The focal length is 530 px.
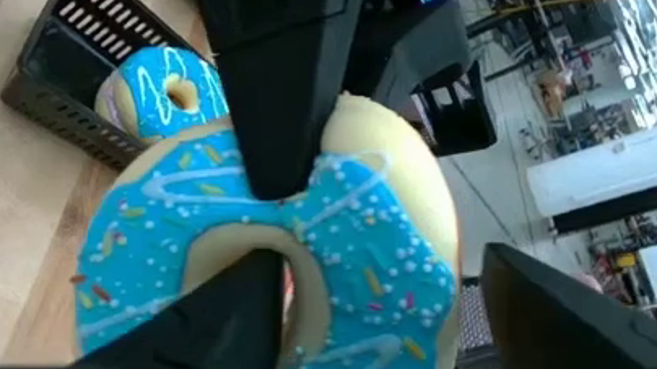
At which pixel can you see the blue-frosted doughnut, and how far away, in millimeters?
(287, 283), 102 millimeters

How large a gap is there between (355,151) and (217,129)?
0.095 feet

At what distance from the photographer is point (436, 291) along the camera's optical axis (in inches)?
3.50

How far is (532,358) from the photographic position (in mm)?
83

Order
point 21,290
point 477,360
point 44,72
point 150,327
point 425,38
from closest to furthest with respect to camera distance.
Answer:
1. point 150,327
2. point 425,38
3. point 21,290
4. point 44,72
5. point 477,360

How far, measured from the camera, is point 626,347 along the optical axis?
0.062m

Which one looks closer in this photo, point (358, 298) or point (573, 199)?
point (358, 298)

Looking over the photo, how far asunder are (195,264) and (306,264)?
0.068 feet

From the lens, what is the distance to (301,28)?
99 millimetres

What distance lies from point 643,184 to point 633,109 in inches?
29.91

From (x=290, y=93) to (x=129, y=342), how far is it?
0.051 metres

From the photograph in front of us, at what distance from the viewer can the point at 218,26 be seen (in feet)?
0.351

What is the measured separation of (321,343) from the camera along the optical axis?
94mm

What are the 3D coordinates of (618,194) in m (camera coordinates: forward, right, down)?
(4.106, 2.289, 0.075)

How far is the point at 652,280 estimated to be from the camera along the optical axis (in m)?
3.837

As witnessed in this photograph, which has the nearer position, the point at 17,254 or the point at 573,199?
the point at 17,254

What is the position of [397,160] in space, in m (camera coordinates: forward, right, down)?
(0.093, 0.012, -0.004)

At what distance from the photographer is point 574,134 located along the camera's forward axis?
14.715 ft
